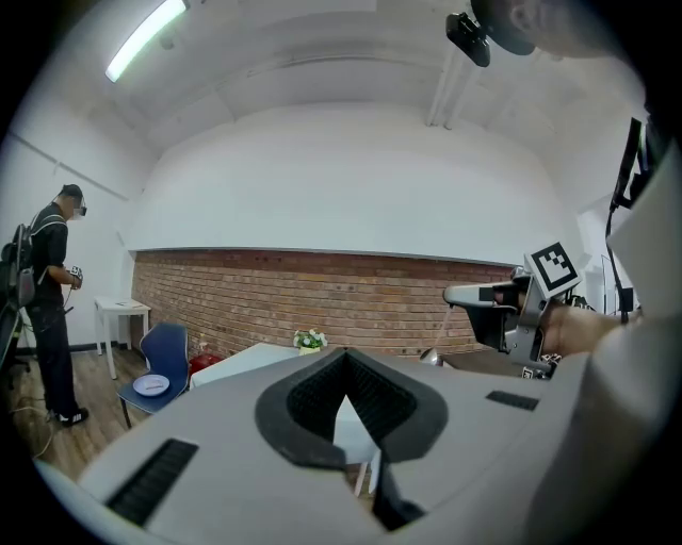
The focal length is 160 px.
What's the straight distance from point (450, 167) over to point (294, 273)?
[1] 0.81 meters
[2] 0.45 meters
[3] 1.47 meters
3
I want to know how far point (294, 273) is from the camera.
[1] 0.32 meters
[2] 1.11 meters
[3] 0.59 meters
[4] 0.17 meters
2
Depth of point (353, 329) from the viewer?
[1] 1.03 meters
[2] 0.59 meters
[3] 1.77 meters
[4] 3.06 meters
1
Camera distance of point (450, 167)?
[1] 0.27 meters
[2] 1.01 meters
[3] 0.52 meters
2
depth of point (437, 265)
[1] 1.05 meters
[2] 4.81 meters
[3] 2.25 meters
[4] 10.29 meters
1
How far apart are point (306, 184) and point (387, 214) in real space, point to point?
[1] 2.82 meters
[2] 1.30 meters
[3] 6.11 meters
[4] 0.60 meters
4
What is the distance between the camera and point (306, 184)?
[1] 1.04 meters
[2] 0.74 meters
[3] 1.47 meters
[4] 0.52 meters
1
